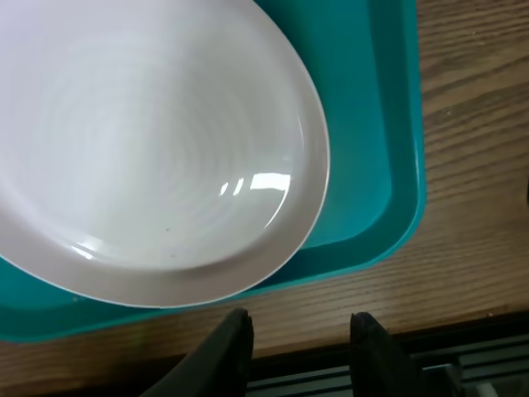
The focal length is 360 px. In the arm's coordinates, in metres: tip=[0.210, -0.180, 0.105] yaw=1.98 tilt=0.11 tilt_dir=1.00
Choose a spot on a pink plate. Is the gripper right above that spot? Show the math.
Pink plate: pixel (137, 145)
Going straight down, the gripper lands at: (288, 161)
Error right in the picture ≈ -0.075 m
Error up in the picture ≈ 0.010 m
Picture right, in the arm's axes = (cos(yaw), sin(yaw)) = (cos(1.98), sin(1.98)) = (-0.398, 0.917)
Picture up, in the arm's axes = (-sin(yaw), cos(yaw)) = (-0.917, -0.398)
Move = error right · picture right + error up · picture up = -0.075 · (-0.398, 0.917) + 0.010 · (-0.917, -0.398) = (0.021, -0.073) m
Goal = tip + move = (0.210, -0.180) + (0.021, -0.073) = (0.231, -0.253) m
Distance to move = √(0.021² + (-0.073)²) = 0.076 m
Lined up (within 0.02 m)? 0.076 ≥ 0.02, so no
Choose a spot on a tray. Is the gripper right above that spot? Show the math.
Tray: pixel (391, 145)
Going straight down, the gripper lands at: (288, 161)
Error right in the picture ≈ 0.054 m
Error up in the picture ≈ 0.006 m
Picture right, in the arm's axes = (cos(yaw), sin(yaw)) = (cos(1.98), sin(1.98)) = (-0.398, 0.917)
Picture up, in the arm's axes = (-sin(yaw), cos(yaw)) = (-0.917, -0.398)
Move = error right · picture right + error up · picture up = 0.054 · (-0.398, 0.917) + 0.006 · (-0.917, -0.398) = (-0.027, 0.047) m
Goal = tip + move = (0.210, -0.180) + (-0.027, 0.047) = (0.183, -0.133) m
Distance to move = √((-0.027)² + 0.047²) = 0.054 m
Lined up (within 0.02 m)? 0.054 ≥ 0.02, so no
